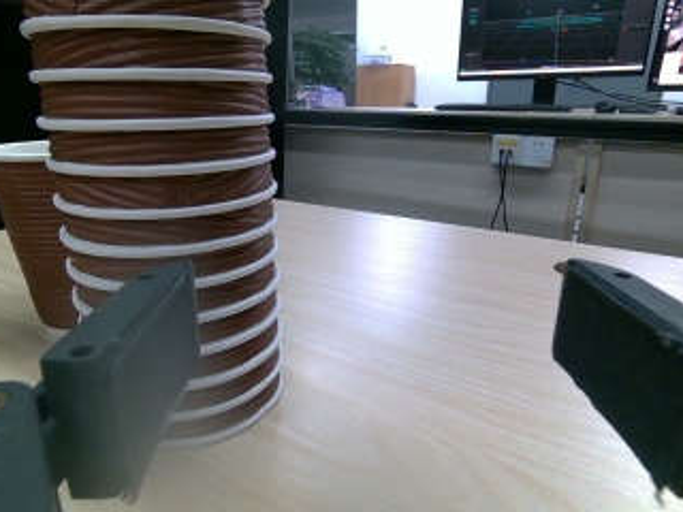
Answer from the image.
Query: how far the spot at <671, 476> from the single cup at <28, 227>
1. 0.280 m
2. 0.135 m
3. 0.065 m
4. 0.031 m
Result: 1
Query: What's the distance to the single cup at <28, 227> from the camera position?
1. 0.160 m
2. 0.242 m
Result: 2
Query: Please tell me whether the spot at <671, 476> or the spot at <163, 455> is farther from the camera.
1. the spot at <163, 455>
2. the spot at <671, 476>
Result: 1
